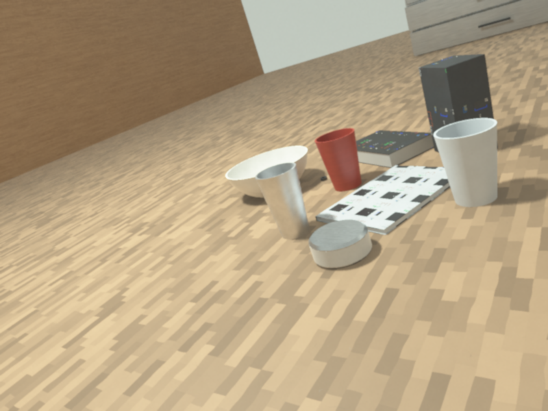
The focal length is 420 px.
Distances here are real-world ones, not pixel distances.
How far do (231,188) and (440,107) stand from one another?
1.782 ft

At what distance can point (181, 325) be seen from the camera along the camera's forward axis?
567 millimetres

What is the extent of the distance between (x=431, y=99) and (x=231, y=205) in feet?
1.565

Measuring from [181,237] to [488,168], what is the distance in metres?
0.583

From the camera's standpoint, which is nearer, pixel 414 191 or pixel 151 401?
pixel 151 401

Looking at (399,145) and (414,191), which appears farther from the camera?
(399,145)

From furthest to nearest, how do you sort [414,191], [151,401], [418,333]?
[414,191] → [151,401] → [418,333]

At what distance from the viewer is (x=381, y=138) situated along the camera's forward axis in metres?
0.982

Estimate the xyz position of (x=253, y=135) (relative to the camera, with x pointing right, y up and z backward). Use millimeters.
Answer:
(-82, 286, -1727)

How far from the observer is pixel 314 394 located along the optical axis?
38.8cm

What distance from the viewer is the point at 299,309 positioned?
51.6cm

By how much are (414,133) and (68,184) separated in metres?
1.775

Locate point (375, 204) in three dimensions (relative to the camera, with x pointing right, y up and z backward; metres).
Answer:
(0.168, 0.002, -0.705)

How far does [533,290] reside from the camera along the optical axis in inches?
16.57

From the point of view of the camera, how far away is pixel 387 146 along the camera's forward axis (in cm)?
90.4

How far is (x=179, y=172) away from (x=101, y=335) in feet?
3.111

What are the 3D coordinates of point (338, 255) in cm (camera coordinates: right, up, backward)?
(8.6, -6.6, -56.1)

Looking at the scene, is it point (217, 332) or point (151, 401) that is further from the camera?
point (217, 332)

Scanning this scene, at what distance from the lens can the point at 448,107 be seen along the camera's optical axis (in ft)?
2.499

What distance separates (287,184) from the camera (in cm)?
66.5

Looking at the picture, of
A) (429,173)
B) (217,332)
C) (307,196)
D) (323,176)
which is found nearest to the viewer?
(217,332)

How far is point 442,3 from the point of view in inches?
85.78

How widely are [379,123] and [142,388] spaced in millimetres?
997
